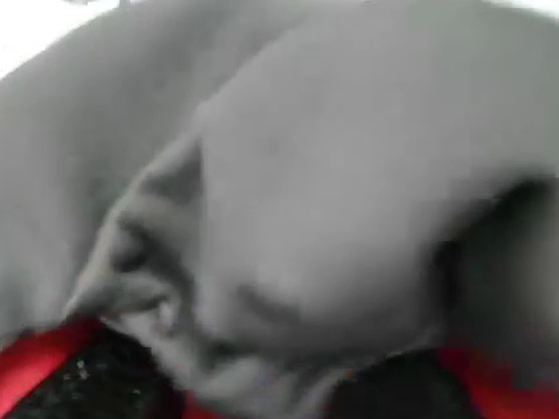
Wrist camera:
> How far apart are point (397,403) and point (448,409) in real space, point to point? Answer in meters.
0.007 metres
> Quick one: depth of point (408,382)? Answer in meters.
0.095 metres
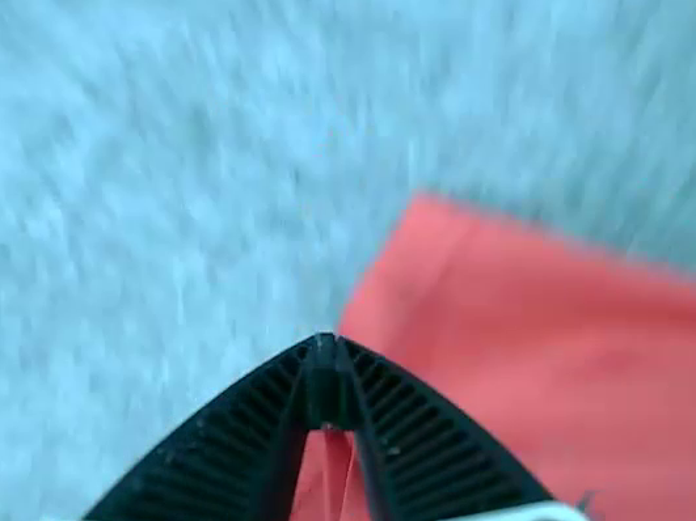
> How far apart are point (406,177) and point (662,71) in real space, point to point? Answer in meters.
0.071 metres
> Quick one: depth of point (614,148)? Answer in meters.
0.160 metres
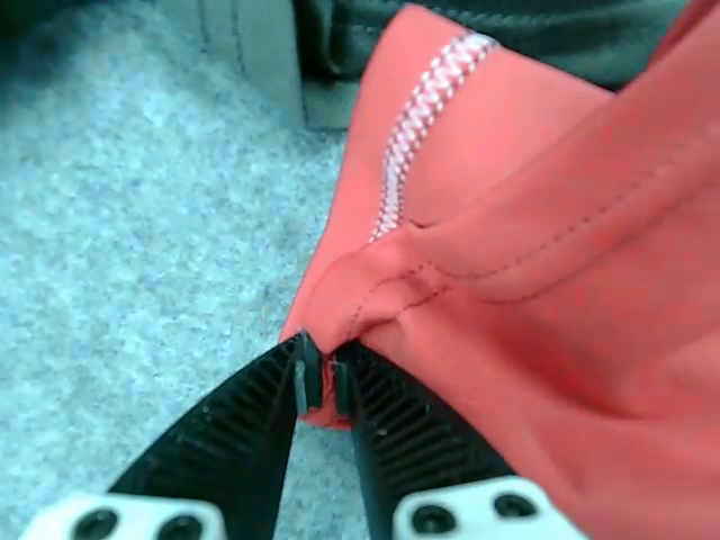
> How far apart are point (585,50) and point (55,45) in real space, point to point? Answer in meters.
0.109 metres
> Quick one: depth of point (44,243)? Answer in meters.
0.114 metres
